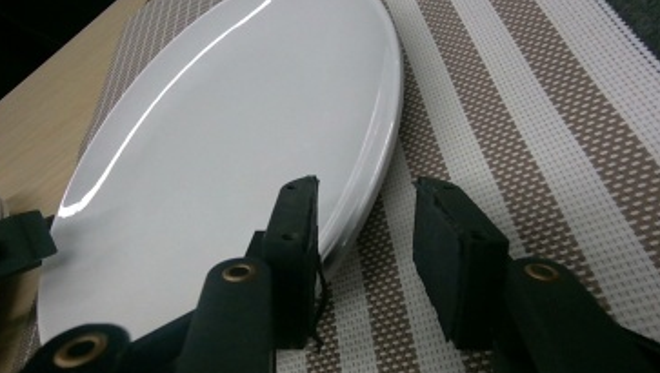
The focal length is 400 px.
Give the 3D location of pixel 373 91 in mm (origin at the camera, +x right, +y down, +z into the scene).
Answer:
(15, -32, 132)

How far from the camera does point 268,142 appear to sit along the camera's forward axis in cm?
16.7

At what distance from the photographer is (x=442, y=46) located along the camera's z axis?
14.5cm

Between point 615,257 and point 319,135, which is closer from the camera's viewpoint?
point 615,257

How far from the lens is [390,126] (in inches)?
3.84

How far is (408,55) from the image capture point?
0.152 metres

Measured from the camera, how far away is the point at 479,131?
0.121 metres

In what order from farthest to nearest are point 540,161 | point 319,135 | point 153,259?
point 153,259
point 319,135
point 540,161

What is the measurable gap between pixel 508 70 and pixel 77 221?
0.702 feet

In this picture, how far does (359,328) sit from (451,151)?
6.0 cm

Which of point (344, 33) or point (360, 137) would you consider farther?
point (344, 33)

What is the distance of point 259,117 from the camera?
7.06 inches

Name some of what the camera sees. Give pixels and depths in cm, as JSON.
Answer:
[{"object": "plate", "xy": [219, 119], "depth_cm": 19.7}]

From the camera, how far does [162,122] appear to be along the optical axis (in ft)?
0.741

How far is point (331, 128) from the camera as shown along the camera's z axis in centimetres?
14.4

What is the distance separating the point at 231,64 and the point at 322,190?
0.388 ft

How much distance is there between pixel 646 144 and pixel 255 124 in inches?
5.51

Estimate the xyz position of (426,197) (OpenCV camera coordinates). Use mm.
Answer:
(21, 2, 87)
